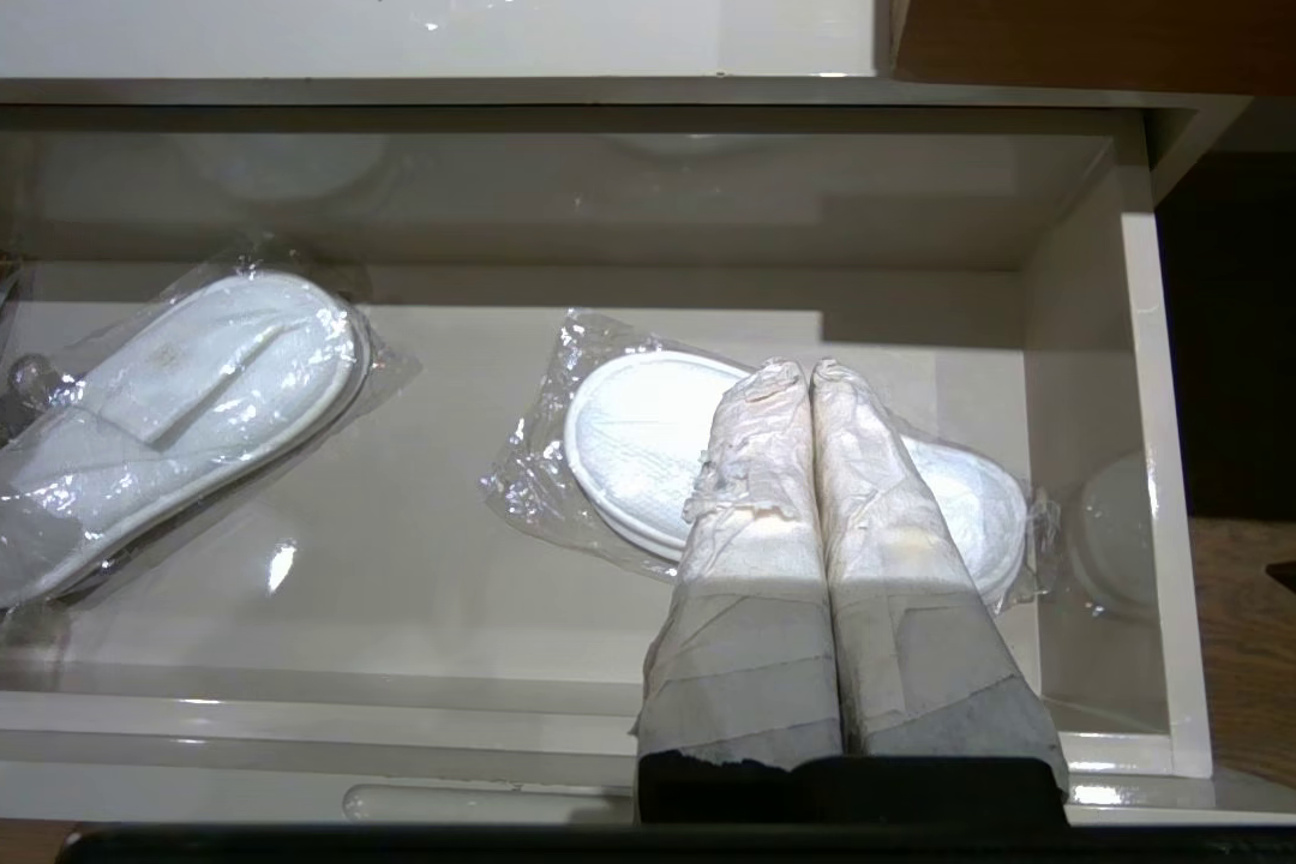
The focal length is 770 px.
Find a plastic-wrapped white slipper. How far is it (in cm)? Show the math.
Position in the image: (232, 379)
Edge pixels: (100, 363), (190, 503)
Size in pixels = sqrt((190 - 100)^2 + (503 - 363)^2) = 166 px
Actual size: about 9.9 cm
Distance from the camera = focal length * actual size / size in pixels = 770 * 9.9 / 166 = 45.9 cm
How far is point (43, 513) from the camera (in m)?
0.44
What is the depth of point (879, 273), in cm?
51.9
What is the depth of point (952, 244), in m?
0.48
